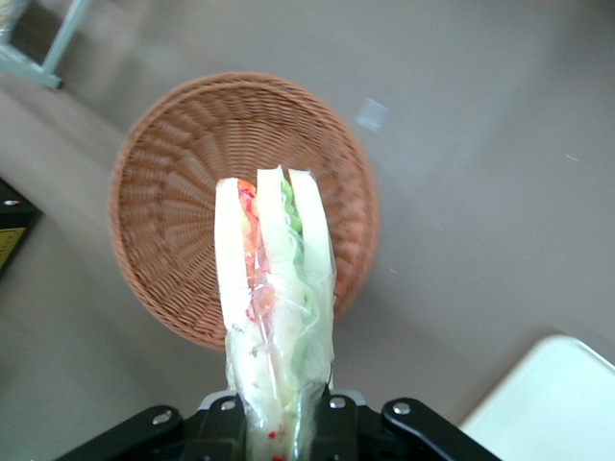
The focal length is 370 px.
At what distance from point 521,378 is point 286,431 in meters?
0.395

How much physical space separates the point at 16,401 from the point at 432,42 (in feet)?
2.307

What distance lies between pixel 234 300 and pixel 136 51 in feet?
1.419

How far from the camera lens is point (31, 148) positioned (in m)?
0.478

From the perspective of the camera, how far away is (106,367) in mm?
490

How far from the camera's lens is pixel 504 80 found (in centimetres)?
39.3

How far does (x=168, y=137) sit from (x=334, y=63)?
0.204 m

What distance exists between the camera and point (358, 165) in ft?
1.198

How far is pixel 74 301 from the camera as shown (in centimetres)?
48.8

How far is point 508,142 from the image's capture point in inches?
15.66

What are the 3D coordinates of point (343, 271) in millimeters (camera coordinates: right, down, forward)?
(35, 37, 392)

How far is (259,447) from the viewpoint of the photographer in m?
0.112

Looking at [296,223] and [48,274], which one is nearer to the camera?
[296,223]

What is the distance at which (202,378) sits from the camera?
0.471m

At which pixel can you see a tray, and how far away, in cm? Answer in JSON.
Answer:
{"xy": [548, 394], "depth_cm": 41.0}

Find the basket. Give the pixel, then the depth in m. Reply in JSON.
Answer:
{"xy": [173, 173], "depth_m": 0.439}

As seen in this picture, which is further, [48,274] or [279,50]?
[48,274]

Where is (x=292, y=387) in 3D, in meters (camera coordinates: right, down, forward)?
(-0.006, 0.050, 0.122)

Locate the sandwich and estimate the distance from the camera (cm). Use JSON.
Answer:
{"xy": [273, 307], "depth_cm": 13.7}

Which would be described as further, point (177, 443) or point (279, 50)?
point (279, 50)
